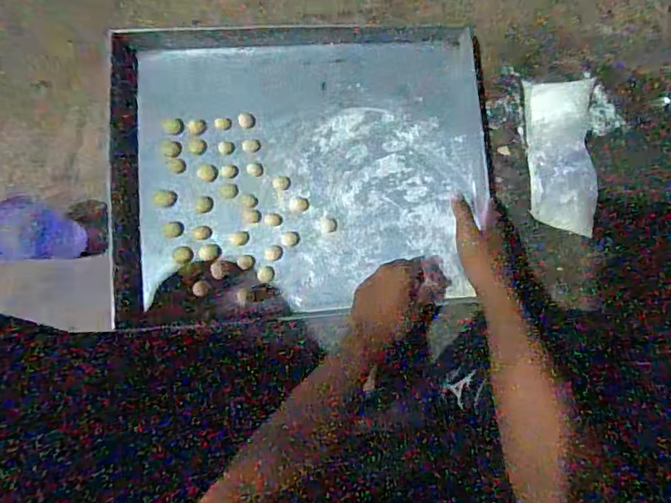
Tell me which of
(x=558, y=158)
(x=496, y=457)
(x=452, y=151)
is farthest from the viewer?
(x=452, y=151)

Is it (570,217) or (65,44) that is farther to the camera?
(65,44)

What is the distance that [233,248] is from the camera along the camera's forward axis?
73.4cm

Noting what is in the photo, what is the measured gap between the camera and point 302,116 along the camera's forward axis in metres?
0.747

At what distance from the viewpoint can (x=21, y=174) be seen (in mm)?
754

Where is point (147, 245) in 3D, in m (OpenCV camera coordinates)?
(-0.254, -0.010, 0.728)

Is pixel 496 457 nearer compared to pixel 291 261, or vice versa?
pixel 496 457

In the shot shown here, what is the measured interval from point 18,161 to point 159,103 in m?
0.206

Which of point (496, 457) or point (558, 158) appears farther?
point (558, 158)

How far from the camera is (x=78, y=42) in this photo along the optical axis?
0.771m

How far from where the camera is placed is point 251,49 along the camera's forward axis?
0.771 metres

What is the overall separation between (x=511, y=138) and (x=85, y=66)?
64.7 cm

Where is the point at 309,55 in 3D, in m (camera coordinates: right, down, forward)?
(-0.036, -0.292, 0.750)

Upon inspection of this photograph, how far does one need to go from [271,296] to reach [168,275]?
0.461ft

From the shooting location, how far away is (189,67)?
759 mm

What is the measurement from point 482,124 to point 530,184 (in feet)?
0.381

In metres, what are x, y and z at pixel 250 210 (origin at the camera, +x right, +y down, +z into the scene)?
(-0.118, -0.060, 0.742)

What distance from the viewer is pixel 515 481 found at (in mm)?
387

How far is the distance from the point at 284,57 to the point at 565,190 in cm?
45.3

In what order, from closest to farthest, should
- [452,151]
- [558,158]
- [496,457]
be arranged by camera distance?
[496,457]
[558,158]
[452,151]

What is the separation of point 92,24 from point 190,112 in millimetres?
193

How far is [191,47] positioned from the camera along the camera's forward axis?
76.8cm

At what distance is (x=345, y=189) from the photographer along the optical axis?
2.450ft
